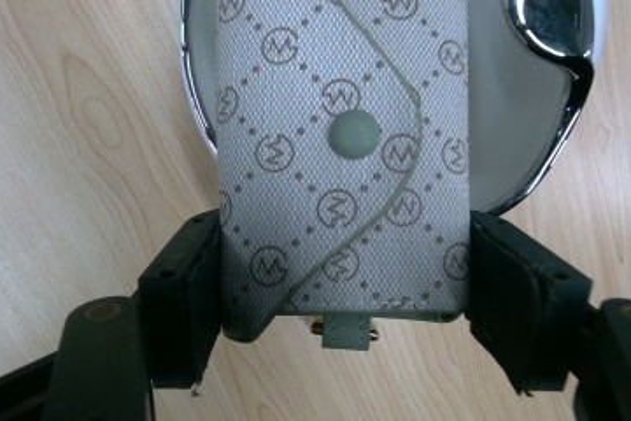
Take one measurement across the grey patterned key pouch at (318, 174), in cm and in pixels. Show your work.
True size ~ 5.1 cm
Endpoints: (221, 174), (467, 174)
Size in pixels = 467 - 221 = 246 px
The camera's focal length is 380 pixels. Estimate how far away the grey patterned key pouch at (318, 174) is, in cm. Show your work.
Depth = focal length * true size / size in pixels = 380 * 5.1 / 246 = 7.9 cm
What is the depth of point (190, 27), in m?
0.118
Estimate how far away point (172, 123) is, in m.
0.189
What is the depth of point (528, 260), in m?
0.068
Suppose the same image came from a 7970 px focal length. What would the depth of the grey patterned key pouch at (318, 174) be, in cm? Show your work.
Depth = focal length * true size / size in pixels = 7970 * 5.1 / 246 = 165.2 cm
